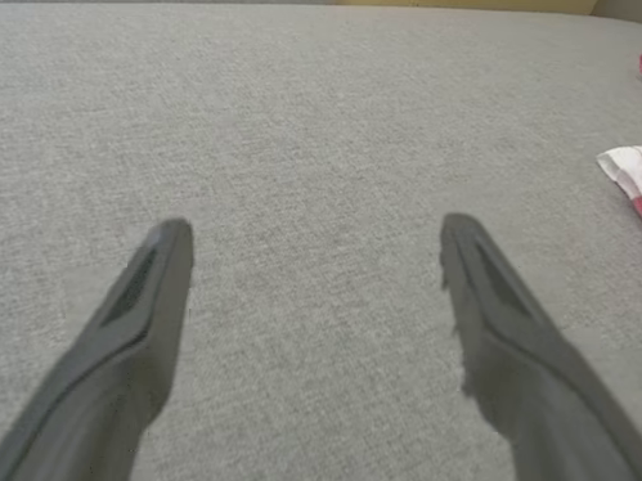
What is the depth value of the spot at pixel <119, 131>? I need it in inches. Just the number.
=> 8.5
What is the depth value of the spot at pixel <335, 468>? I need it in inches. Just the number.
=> 5.8
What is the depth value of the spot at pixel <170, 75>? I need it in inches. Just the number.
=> 10.2
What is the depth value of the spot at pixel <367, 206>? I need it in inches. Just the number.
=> 8.5
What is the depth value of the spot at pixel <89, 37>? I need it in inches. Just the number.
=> 10.8
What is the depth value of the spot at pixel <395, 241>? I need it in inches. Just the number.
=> 8.1
